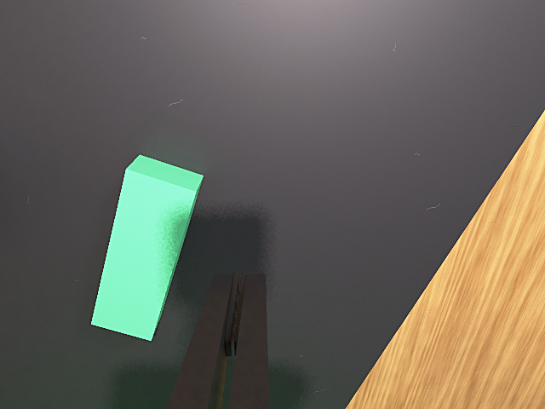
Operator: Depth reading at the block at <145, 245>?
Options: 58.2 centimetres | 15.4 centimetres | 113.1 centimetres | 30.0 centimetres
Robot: 30.0 centimetres
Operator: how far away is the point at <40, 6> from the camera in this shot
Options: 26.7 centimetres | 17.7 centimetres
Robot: 26.7 centimetres
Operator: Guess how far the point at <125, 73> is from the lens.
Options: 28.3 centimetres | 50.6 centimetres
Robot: 28.3 centimetres
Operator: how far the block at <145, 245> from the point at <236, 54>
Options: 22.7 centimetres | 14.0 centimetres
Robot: 14.0 centimetres
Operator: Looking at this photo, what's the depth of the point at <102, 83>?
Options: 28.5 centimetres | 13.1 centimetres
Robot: 28.5 centimetres
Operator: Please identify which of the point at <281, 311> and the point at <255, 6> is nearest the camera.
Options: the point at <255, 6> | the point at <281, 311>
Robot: the point at <255, 6>
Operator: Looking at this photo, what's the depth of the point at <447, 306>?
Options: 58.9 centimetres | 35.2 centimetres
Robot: 35.2 centimetres
